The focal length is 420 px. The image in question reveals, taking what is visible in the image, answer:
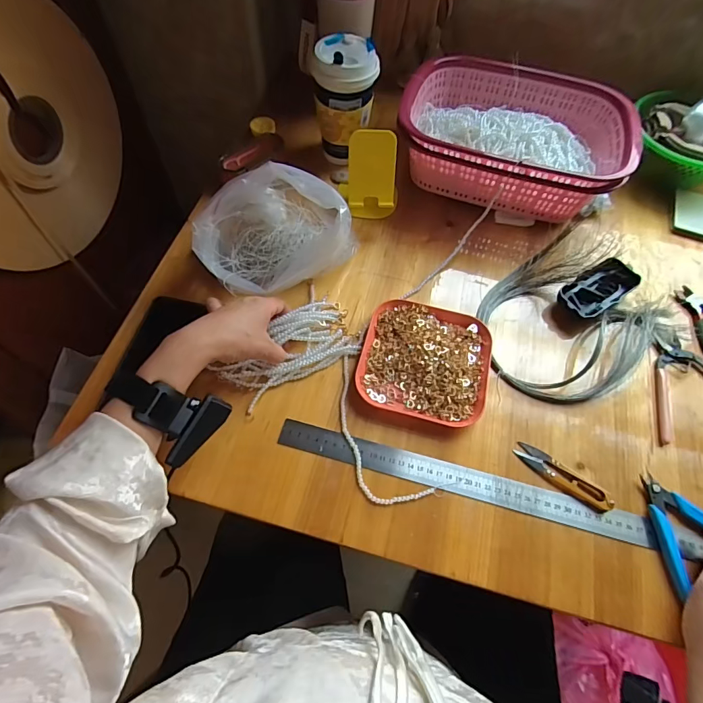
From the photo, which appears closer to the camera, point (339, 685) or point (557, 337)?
point (339, 685)

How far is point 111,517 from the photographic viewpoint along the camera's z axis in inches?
12.86

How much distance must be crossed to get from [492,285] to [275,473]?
357 mm

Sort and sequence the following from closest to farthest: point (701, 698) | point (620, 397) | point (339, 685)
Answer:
point (339, 685), point (701, 698), point (620, 397)

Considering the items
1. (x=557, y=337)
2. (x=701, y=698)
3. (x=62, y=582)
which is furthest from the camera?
(x=557, y=337)

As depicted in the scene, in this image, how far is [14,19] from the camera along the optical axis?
1.738 ft

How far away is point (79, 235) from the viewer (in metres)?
0.749

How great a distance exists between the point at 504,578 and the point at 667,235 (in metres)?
0.536

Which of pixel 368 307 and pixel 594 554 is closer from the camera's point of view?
pixel 594 554

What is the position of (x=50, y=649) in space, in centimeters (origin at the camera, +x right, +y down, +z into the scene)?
(-16.2, 16.0, 22.8)

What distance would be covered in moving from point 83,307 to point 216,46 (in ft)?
1.712

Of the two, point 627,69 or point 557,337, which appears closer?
point 557,337

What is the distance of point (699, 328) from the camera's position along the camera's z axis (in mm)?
530

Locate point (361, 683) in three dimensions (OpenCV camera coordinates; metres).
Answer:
(0.005, 0.172, 0.220)

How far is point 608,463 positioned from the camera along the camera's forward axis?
447 mm

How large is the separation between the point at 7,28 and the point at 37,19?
0.139ft

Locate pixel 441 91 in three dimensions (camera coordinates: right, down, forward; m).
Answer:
(0.140, -0.404, 0.657)

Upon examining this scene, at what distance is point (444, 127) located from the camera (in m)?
0.587

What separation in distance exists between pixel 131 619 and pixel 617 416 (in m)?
0.503

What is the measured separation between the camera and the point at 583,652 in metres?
0.842

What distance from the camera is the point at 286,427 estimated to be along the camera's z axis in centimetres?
45.5

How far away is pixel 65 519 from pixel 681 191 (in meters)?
0.873

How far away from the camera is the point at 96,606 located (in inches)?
10.75
